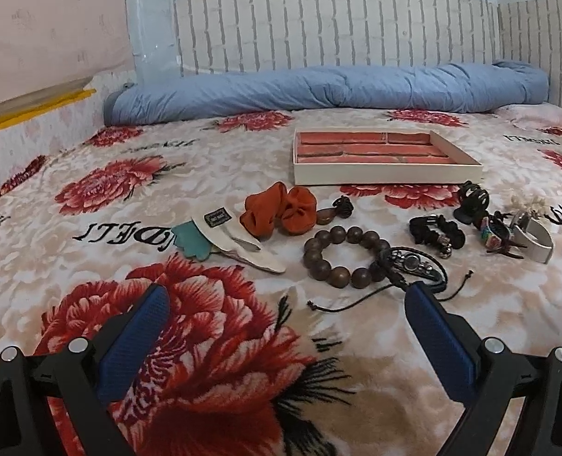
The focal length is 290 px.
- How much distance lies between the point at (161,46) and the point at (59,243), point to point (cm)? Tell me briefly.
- A string stretched from the point at (161,46) to the point at (59,243) would measure 134.9 centimeters.
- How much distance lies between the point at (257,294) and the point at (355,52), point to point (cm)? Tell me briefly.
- A string stretched from the point at (257,294) to the point at (355,52) would measure 139.9 centimeters.
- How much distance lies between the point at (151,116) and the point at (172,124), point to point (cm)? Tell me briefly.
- A string stretched from the point at (151,116) to the point at (172,124) would measure 12.5 centimeters.
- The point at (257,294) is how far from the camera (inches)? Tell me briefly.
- The point at (257,294) is at a depth of 9.9 inches.
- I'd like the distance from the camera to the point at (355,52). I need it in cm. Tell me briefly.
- The point at (355,52) has a depth from the camera of 121.3 centimeters.
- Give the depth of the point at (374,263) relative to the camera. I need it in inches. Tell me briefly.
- The distance between the lens and the point at (374,263) is 9.9 inches.
